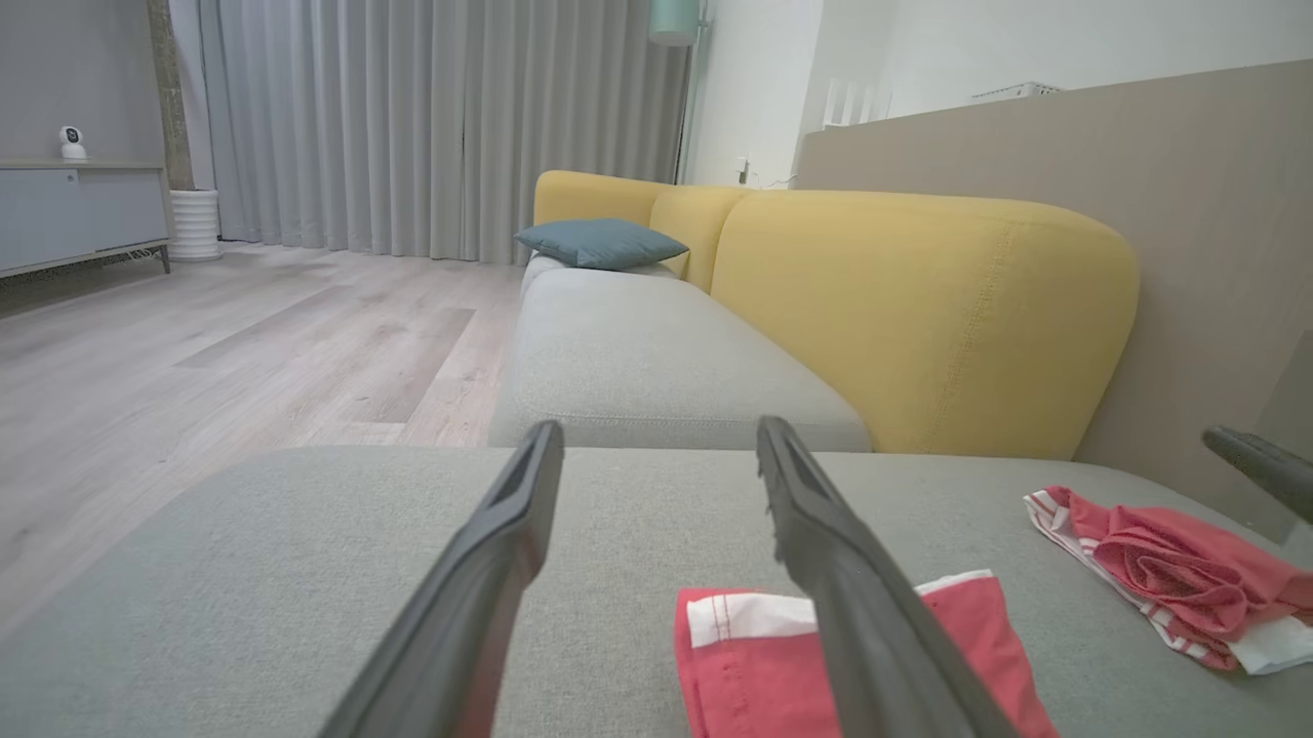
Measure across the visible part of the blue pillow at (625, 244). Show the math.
Real size ≈ 58.3 cm
Edges: (524, 244), (682, 244)
Size in pixels = 682 − 524 = 158 px
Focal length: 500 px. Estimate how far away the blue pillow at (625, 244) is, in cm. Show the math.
Distance from the camera = focal length × real size ÷ size in pixels = 500 × 58.3 ÷ 158 = 184.5 cm
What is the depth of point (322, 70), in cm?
299.0
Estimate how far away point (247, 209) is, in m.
3.188
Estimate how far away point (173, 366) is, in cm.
138.7
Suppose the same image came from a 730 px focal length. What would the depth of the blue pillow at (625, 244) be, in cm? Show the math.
Distance from the camera = focal length × real size ÷ size in pixels = 730 × 58.3 ÷ 158 = 269.4 cm
